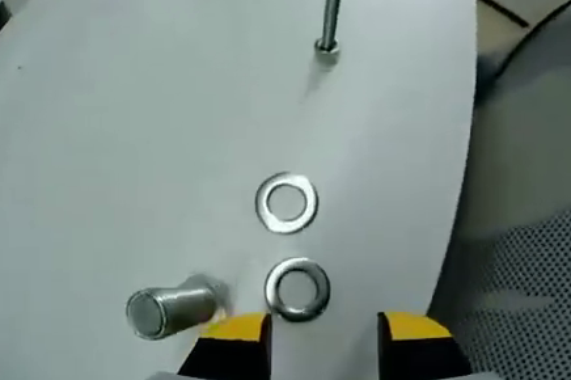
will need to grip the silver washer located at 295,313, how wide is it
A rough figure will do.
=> around 4 centimeters
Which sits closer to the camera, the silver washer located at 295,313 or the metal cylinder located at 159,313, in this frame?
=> the metal cylinder
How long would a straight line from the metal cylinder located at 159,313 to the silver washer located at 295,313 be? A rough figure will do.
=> around 8 centimeters
